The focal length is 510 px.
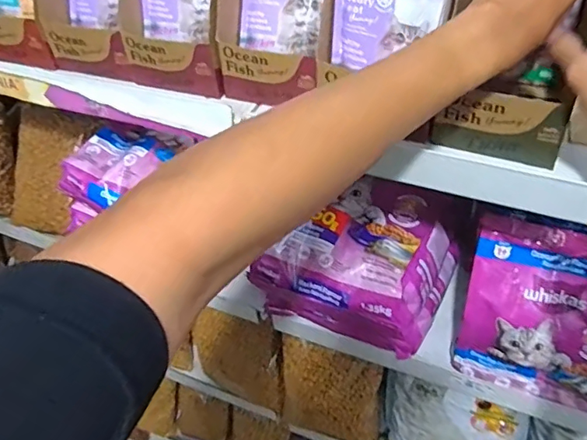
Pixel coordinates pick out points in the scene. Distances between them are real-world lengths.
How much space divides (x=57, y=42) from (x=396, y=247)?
420 millimetres

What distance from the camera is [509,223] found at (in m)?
0.524

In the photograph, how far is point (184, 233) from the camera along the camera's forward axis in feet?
0.684

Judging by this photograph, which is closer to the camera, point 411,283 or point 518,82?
point 518,82

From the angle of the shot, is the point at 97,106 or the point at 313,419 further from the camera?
the point at 313,419

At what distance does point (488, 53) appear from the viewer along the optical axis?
307 millimetres

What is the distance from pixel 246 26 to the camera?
0.472 meters

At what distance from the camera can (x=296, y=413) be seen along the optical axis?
84.6 cm

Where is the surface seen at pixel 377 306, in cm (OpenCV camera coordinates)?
(9.0, 8.9, 54.4)

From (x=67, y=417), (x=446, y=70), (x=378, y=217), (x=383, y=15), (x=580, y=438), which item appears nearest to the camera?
(x=67, y=417)

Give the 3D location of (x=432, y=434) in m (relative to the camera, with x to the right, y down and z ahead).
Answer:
(0.202, 0.303, 0.758)

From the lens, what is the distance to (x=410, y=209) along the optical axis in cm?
60.0

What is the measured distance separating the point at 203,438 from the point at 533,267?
0.816 metres

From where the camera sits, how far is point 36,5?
0.506 meters

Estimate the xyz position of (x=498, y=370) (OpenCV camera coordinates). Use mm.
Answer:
(225, 161, 566)

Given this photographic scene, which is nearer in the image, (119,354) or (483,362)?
(119,354)

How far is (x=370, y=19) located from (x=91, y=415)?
337 millimetres

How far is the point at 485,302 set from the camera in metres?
0.537

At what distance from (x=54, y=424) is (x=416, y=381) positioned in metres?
0.637

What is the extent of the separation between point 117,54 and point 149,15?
5.1 cm

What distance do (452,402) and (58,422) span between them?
0.651m

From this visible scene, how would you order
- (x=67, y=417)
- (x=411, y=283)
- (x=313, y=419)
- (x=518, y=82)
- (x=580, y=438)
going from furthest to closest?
(x=313, y=419) > (x=580, y=438) > (x=411, y=283) > (x=518, y=82) > (x=67, y=417)

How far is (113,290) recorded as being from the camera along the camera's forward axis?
192mm
